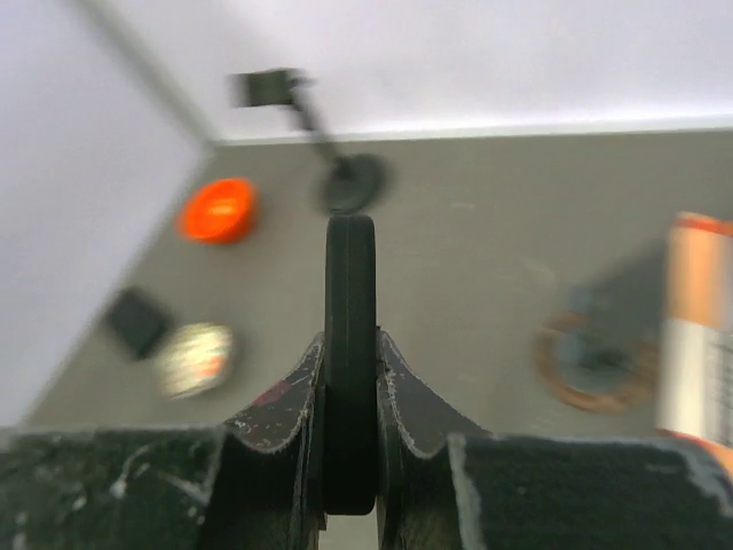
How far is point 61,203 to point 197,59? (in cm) About 32.4 cm
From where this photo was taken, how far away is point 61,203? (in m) About 0.714 m
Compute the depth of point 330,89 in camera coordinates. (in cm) About 68.6 cm
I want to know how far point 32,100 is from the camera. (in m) About 0.666 m
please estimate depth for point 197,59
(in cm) About 74.6 cm
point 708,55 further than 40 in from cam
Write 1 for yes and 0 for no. 0
